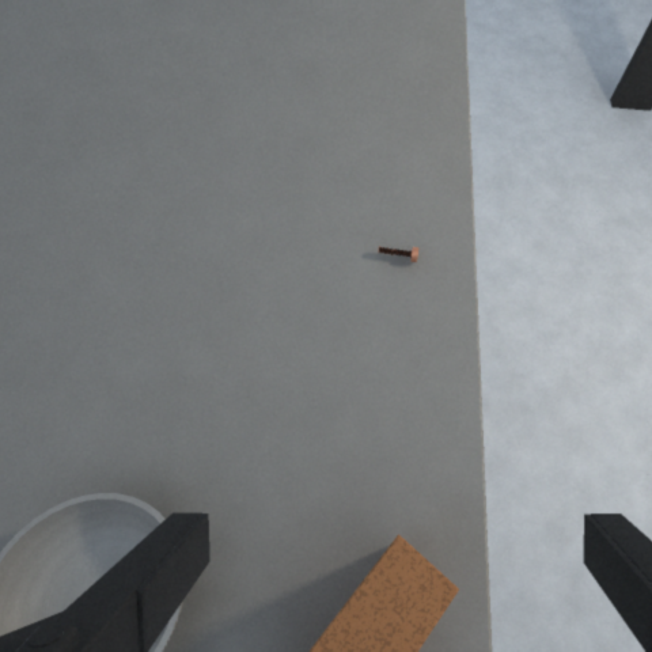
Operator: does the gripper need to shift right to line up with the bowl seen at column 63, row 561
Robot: no
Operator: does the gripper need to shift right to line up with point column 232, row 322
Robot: no
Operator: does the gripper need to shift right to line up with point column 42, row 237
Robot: no
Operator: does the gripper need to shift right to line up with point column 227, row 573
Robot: no
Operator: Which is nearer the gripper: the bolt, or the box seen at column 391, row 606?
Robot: box
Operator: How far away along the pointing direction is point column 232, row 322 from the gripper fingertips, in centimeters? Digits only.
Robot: 21.5
